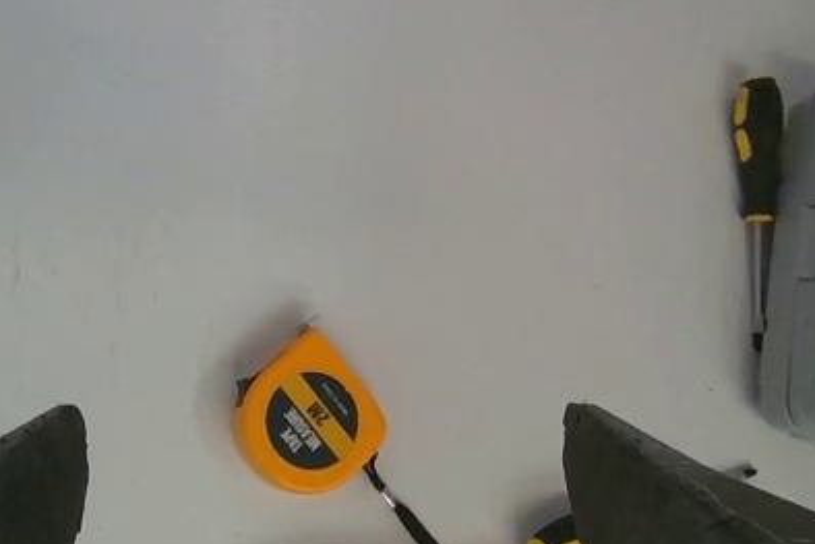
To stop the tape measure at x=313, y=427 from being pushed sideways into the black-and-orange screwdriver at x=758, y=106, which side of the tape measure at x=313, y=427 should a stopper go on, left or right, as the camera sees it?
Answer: right
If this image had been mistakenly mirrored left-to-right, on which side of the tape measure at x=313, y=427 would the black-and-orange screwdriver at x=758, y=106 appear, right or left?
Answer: left
